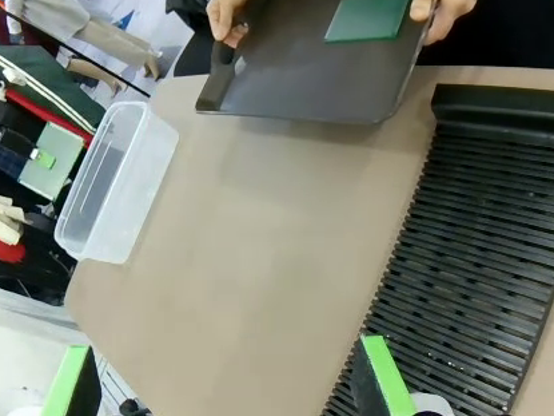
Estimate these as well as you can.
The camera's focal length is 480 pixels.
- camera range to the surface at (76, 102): 184 cm
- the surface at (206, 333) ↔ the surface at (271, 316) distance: 13 cm
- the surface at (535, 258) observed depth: 39 cm
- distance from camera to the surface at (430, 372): 42 cm
